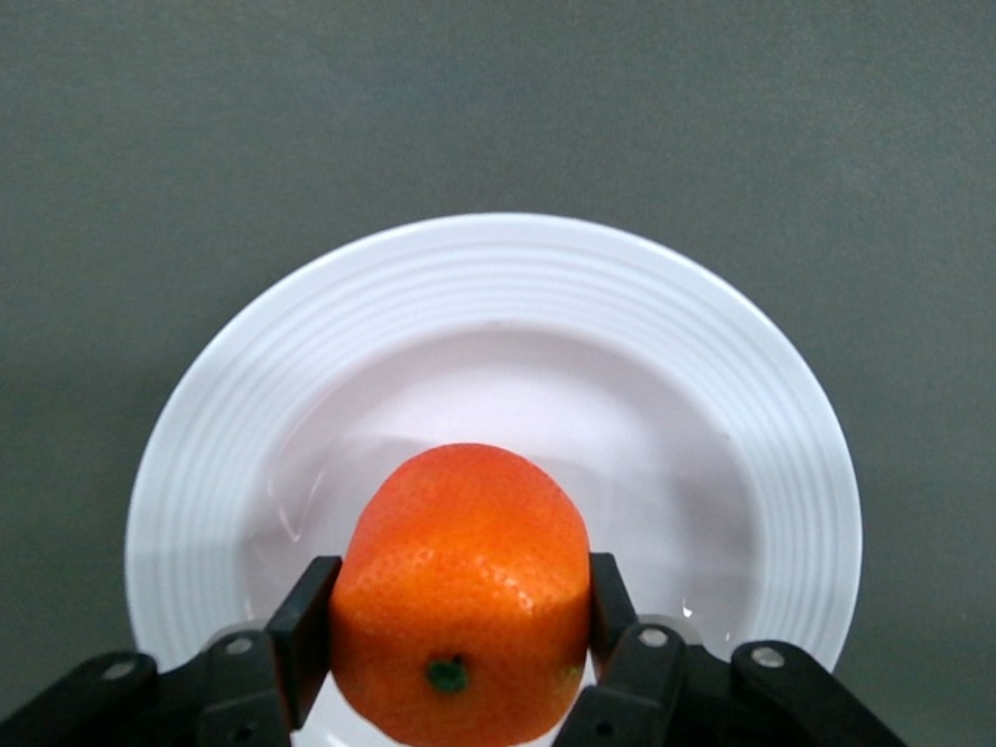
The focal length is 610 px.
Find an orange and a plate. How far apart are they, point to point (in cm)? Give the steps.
Orange: pixel (461, 607), depth ≈ 12.3 cm
Plate: pixel (568, 343), depth ≈ 18.0 cm
Gap in the image plane ≈ 6.4 cm
Depth gap = 18.0 - 12.3 = 5.7 cm
Straight-line distance = √(gap in the image plane² + depth gap²) = √(6.4² + 5.7²) = 8.6 cm
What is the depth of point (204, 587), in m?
0.18
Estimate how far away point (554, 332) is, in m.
0.18
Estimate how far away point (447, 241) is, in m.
0.17
